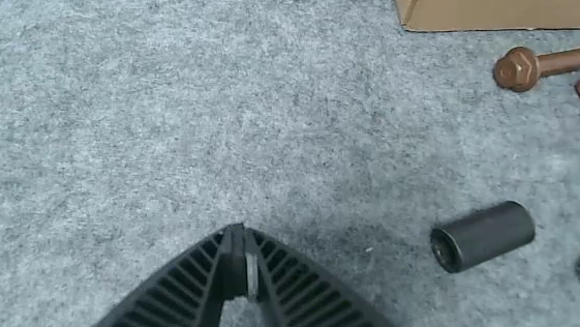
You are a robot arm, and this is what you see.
Could you tell me how long the sleeve is in the real world in metres? Answer: 0.038m.
Which is further off, the bolt or the sleeve? Answer: The bolt.
Can you estimate how far the sleeve @ (482, 236) is from the bolt @ (523, 67) in metres? Answer: 0.087m.
